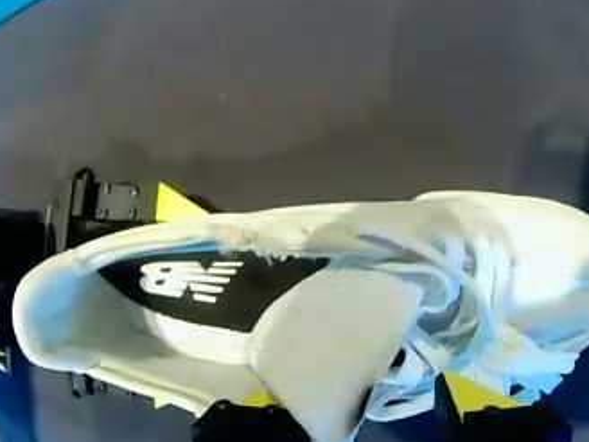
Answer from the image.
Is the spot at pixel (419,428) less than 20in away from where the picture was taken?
yes
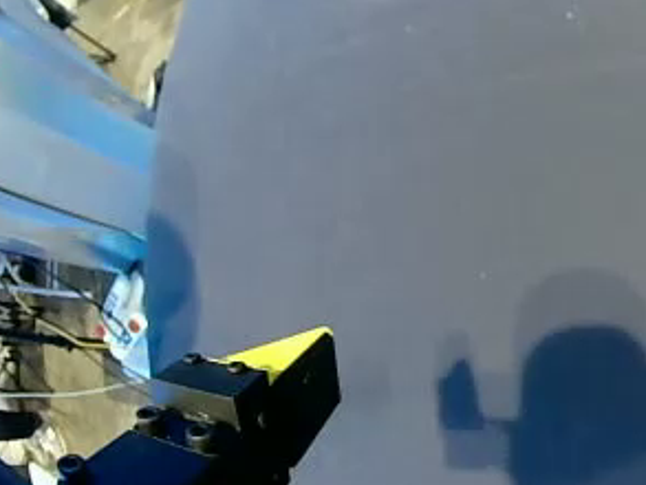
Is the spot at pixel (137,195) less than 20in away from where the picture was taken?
no
